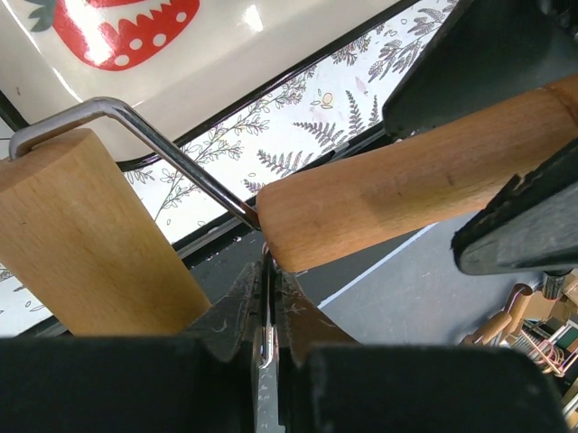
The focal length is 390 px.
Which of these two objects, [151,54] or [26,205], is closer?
[26,205]

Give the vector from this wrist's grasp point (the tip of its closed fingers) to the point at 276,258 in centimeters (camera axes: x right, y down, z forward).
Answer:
(0.5, -0.8, -3.7)

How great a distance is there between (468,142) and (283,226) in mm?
53

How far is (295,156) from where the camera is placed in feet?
0.836

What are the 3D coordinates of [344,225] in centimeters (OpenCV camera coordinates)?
(1.5, 0.3, 10.6)

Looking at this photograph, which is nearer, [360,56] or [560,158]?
[560,158]

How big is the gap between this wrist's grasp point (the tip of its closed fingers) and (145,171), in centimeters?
9.4

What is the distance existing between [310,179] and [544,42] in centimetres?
8.8

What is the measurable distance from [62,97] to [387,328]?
0.427 metres

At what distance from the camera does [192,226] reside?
23.4cm

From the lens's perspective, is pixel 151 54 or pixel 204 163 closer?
pixel 151 54

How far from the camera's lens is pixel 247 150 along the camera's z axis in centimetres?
23.0

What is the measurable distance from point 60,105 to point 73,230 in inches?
3.71

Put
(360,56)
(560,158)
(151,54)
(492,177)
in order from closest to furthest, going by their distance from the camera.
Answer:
(560,158)
(492,177)
(151,54)
(360,56)

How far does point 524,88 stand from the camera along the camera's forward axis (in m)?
0.134

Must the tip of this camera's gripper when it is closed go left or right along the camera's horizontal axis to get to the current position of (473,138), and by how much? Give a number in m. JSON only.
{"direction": "right", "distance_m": 0.057}

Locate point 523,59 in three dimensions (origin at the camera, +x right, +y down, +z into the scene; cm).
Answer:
(7.6, -5.1, 12.8)

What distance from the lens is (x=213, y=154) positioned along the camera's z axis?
21.9cm

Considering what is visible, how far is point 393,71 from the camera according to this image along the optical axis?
0.885 ft

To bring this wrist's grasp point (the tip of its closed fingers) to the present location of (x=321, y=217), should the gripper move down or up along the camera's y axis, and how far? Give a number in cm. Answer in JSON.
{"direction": "up", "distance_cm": 2.0}

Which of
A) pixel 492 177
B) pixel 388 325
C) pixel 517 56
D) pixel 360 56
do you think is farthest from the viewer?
pixel 388 325

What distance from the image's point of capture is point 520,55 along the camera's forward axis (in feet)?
0.417

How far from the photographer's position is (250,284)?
11.3 cm

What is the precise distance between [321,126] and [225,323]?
194 mm

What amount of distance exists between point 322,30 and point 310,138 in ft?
0.213

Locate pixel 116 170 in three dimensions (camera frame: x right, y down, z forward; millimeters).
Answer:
(-47, -13, 103)

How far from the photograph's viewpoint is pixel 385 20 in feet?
0.771
